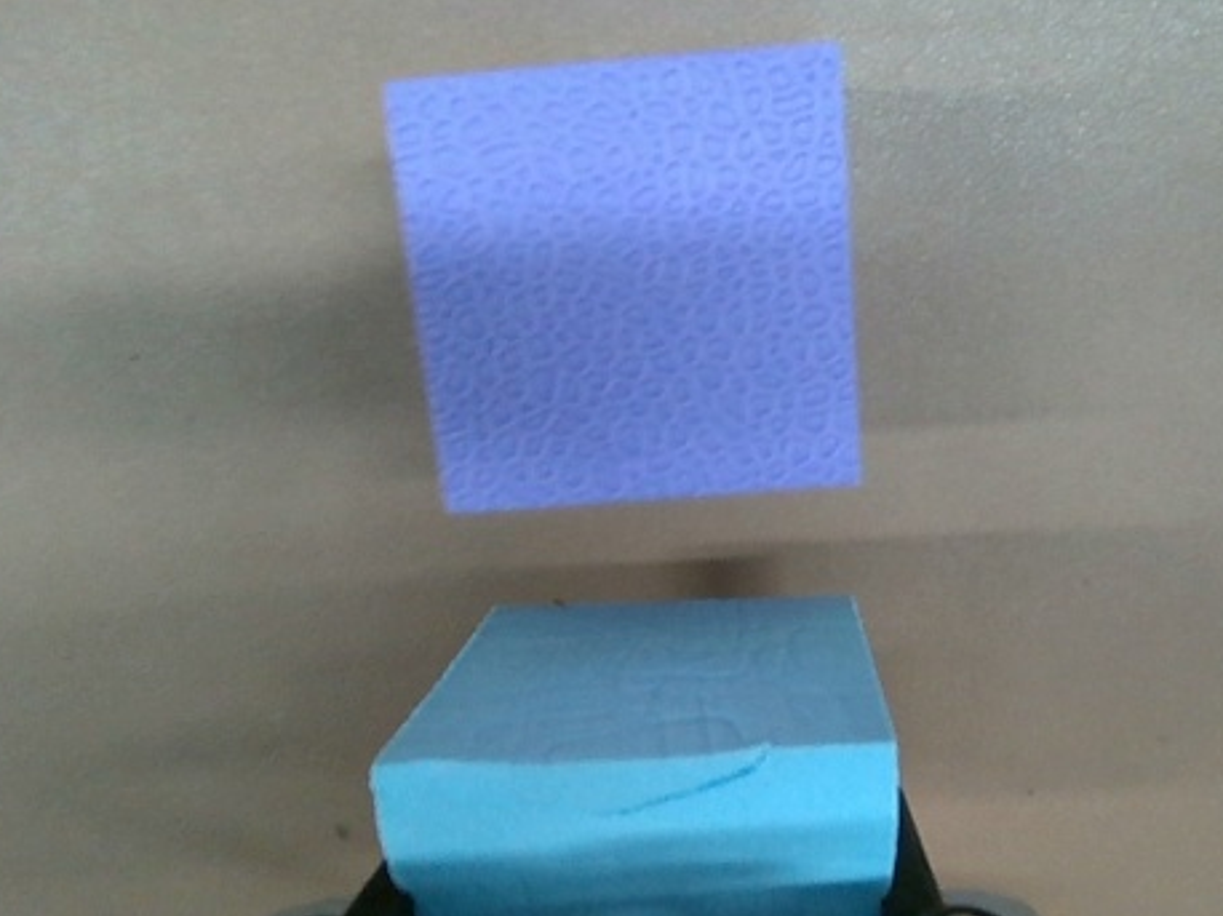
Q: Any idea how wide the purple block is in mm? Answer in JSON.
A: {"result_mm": 58}
